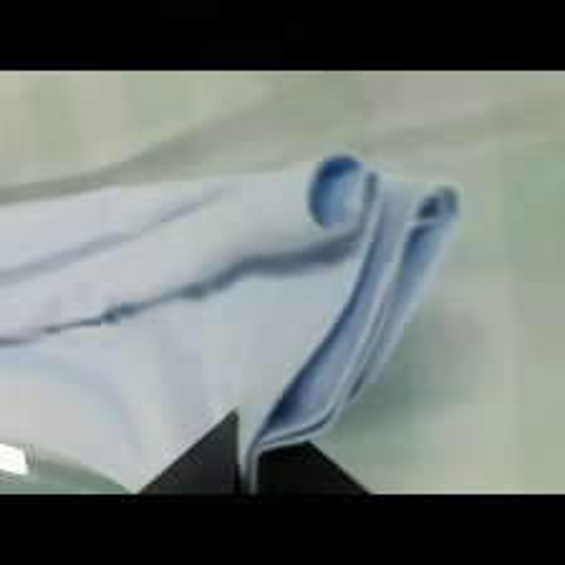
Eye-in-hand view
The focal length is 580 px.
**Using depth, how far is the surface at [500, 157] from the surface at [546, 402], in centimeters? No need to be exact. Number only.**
8

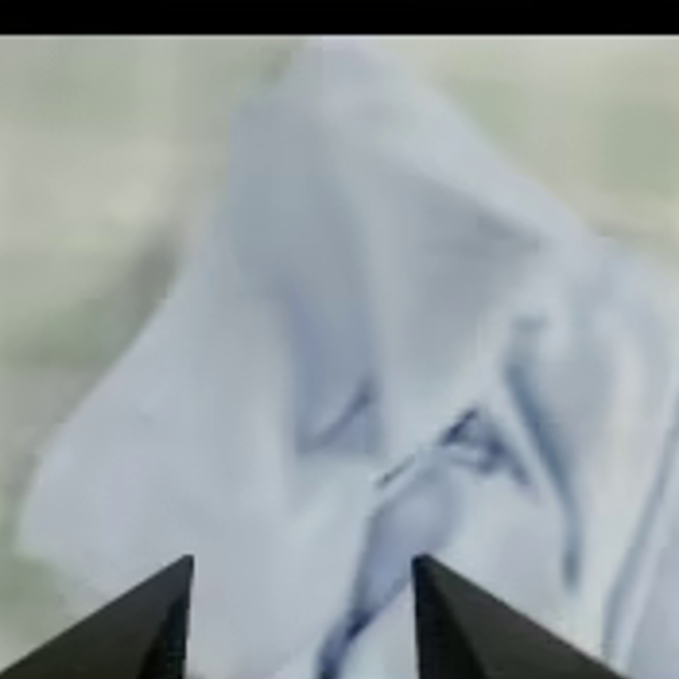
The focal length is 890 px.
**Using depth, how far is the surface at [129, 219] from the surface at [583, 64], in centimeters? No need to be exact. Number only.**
21

